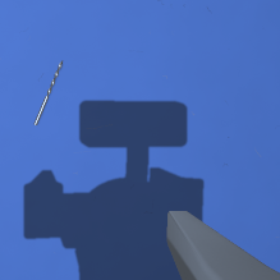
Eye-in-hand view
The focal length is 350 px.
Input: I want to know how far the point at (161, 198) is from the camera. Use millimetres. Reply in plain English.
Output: The distance from the camera to the point at (161, 198) is 334 millimetres.
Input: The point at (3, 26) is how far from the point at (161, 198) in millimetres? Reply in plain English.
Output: The Euclidean distance from the point at (161, 198) to the point at (3, 26) measures 203 millimetres.
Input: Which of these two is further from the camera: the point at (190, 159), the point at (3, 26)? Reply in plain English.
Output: Of the point at (190, 159) and the point at (3, 26), the more remote from the camera is the point at (190, 159).
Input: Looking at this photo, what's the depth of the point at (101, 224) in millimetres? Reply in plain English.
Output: Measured from the camera, the point at (101, 224) is 320 millimetres away.
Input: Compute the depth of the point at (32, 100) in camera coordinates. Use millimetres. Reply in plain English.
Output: The camera sees the point at (32, 100) at a depth of 282 millimetres.
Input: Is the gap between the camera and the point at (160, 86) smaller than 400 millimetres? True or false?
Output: True
